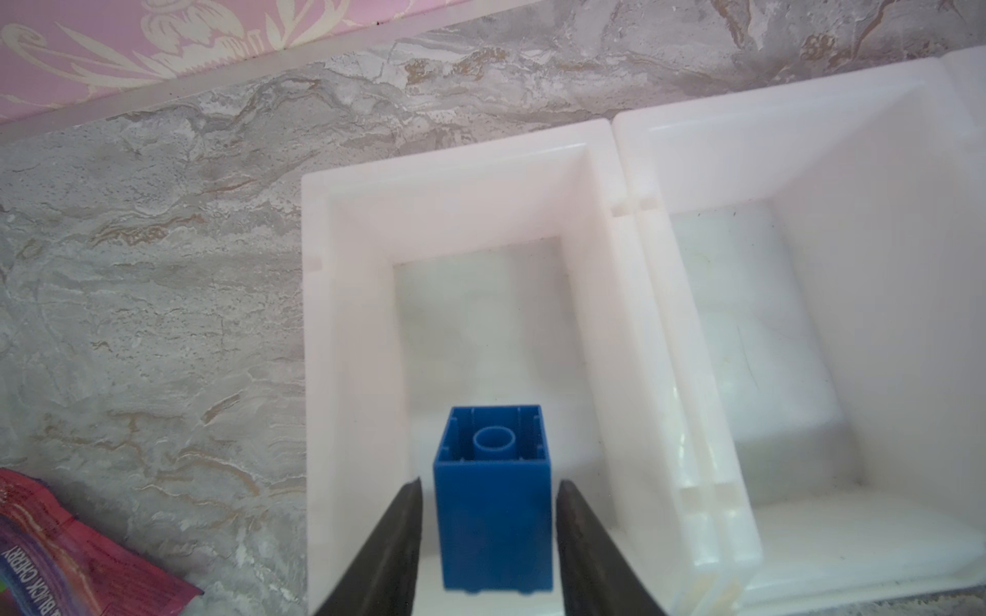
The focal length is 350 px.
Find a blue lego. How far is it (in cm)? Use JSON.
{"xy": [474, 467], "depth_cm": 8.8}
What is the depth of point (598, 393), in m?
0.173
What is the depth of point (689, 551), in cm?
9.9
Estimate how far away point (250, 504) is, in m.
0.183
